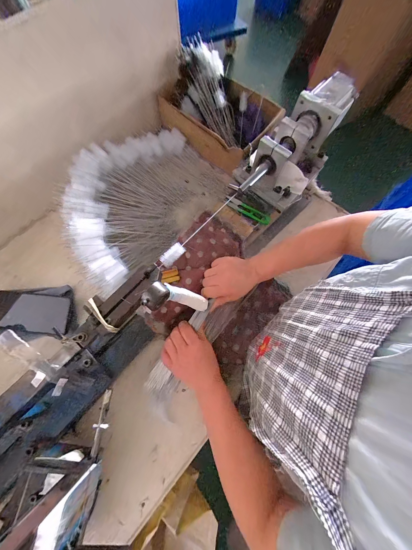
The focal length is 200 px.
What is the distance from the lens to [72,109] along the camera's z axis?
0.433 meters

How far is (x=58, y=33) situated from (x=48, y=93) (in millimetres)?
93

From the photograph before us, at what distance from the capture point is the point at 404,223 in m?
0.264

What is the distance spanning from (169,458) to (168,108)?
0.763 metres

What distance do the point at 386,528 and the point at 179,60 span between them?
80.8 cm

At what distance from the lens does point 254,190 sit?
46.5 cm

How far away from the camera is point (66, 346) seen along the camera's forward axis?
0.893 ft

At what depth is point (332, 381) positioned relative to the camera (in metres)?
0.199

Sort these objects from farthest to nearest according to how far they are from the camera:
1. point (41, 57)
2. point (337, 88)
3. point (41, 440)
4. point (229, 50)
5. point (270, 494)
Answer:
point (229, 50) > point (337, 88) > point (41, 57) > point (41, 440) > point (270, 494)

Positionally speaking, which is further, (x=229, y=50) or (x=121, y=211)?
(x=229, y=50)

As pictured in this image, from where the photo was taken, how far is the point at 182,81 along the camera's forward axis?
20.28 inches

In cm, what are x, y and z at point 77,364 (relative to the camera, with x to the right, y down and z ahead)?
(-21.8, 15.1, 34.7)

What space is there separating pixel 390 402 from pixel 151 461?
0.391m

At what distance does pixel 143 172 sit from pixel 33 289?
0.361 meters

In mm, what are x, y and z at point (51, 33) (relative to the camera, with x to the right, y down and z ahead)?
(-257, -401, 341)

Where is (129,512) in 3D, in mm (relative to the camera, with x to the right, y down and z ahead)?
(-128, 396, 342)

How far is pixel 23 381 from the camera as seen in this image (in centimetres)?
24.9

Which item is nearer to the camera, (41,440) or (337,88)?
(41,440)

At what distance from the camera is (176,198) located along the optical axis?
523 mm

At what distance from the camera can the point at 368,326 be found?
202 millimetres

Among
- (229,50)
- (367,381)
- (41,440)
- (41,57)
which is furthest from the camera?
(229,50)

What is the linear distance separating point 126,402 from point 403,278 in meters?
0.451
